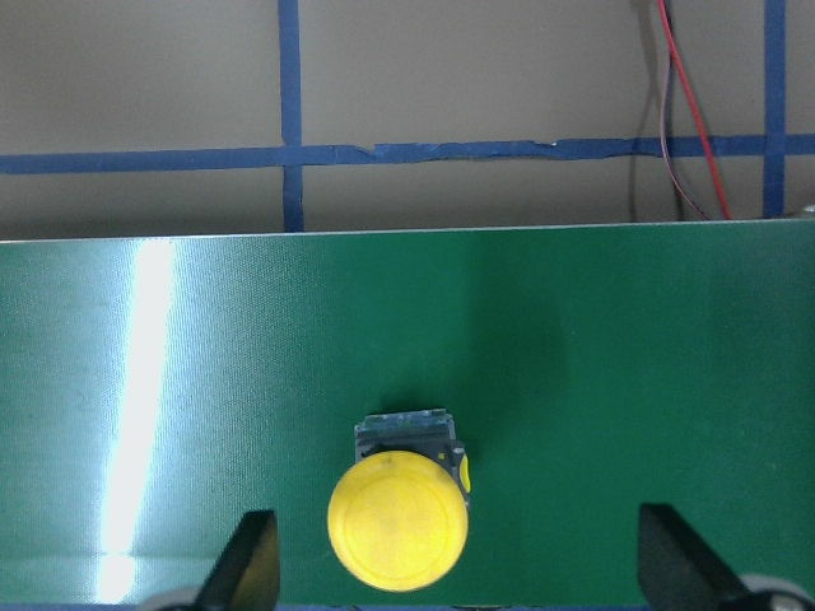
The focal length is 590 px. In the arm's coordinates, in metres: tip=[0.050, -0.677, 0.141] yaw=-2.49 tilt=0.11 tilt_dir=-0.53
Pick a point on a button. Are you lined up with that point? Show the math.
Button: pixel (397, 519)
Where the gripper would land: (452, 505)
Offset right in the picture ≈ -0.016 m
Offset up in the picture ≈ -0.004 m
Picture right, in the arm's axes = (cos(yaw), sin(yaw)) = (cos(-2.49), sin(-2.49)) = (-0.795, -0.606)
Picture up, in the arm's axes = (-sin(yaw), cos(yaw)) = (0.606, -0.795)
Move = offset right × picture right + offset up × picture up = -0.016 × (-0.795, -0.606) + (-0.004) × (0.606, -0.795) = (0.010, 0.013) m
New position = tip + move = (0.050, -0.677) + (0.010, 0.013) = (0.060, -0.664) m
Distance to move = √(0.010² + 0.013²) = 0.016 m
Lined up (within 0.02 m)? 0.016 < 0.02, so yes
